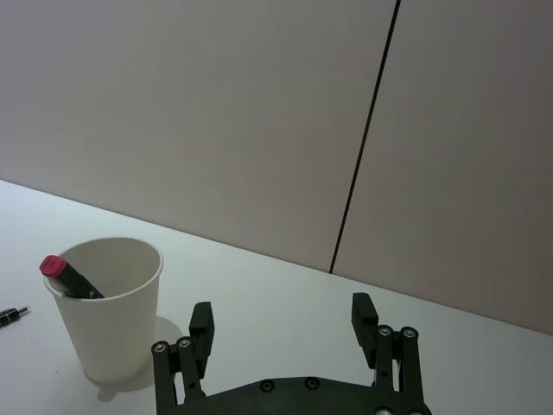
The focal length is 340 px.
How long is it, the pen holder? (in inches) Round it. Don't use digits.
six inches

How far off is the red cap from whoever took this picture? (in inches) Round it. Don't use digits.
eleven inches

